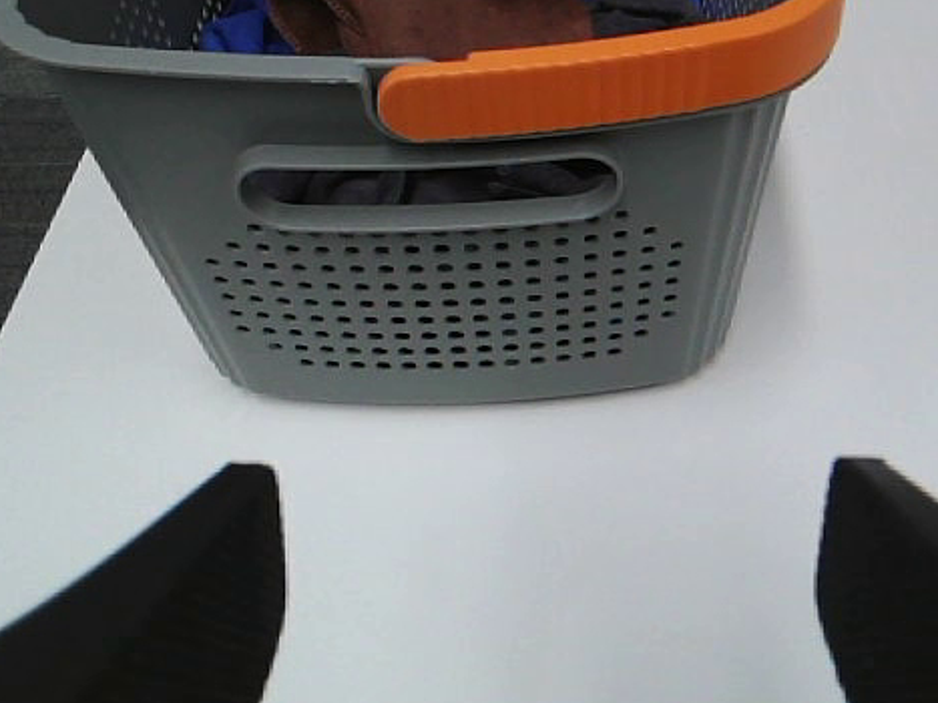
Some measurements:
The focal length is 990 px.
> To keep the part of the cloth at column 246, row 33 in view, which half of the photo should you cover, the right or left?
right
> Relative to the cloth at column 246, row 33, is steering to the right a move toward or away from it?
away from
